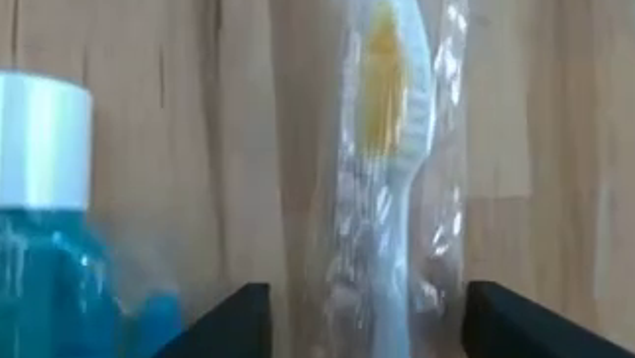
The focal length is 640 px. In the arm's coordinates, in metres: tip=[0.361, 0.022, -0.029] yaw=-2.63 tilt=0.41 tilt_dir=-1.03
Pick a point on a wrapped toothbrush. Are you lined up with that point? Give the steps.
Wrapped toothbrush: at (382, 215)
Going straight down, the gripper lands at: (379, 301)
Error right in the picture ~ -0.002 m
Error up in the picture ~ 0.015 m
Picture right, in the arm's axes = (cos(yaw), sin(yaw)) = (cos(-2.63), sin(-2.63)) = (-0.872, -0.490)
Picture up, in the arm's axes = (-sin(yaw), cos(yaw)) = (0.490, -0.872)
Move = error right * picture right + error up * picture up = -0.002 * (-0.872, -0.490) + 0.015 * (0.490, -0.872) = (0.009, -0.012) m
Target = tip + move = (0.361, 0.022) + (0.009, -0.012) = (0.370, 0.010) m
Length of the move = sqrt(0.009**2 + (-0.012)**2) = 0.015 m
Lined up (within 0.02 m)? 0.015 < 0.02, so yes
